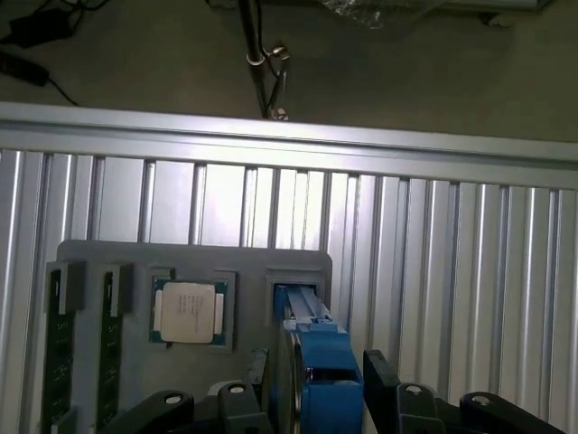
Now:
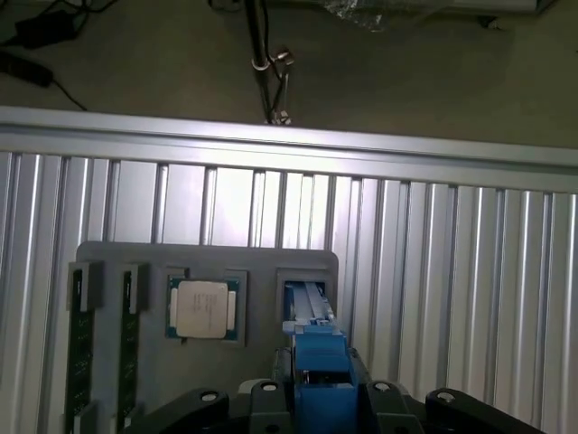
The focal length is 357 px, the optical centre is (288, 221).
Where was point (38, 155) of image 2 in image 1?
[19, 151]
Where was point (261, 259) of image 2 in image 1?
[252, 260]
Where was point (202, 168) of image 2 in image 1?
[191, 165]
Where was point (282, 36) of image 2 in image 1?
[279, 34]
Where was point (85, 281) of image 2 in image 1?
[64, 282]
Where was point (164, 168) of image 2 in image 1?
[152, 165]
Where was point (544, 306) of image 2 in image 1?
[550, 308]
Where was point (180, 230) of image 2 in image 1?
[168, 229]
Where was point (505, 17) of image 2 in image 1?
[506, 14]
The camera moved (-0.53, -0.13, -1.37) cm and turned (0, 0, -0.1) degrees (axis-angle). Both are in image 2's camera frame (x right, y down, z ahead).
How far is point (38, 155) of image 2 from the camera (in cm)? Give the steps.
Same point in image 1: (19, 151)
Lens distortion: small
With the camera's turn undone = (19, 151) rotated by (0, 0, 0.1) degrees = (19, 151)
Parallax in x = 19 - 38 = -19 px
Pixels from centre = 19 - 288 = -269 px
Depth = (focal length * move right - pixels from centre * move ahead) / parallax = (357 * (-0.53) - (-269) * (-1.37)) / (-19) = (-189.21 - 368.53) / (-19) = -557.74 / (-19) = 29.4 cm
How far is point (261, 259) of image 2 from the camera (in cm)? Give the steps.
Same point in image 1: (252, 260)
Lens distortion: small
With the camera's turn undone = (252, 260) rotated by (0, 0, 0.1) degrees = (252, 260)
Parallax in x = 252 - 261 = -9 px, too small to triangulate
Estimated depth ≈ 27.8 cm
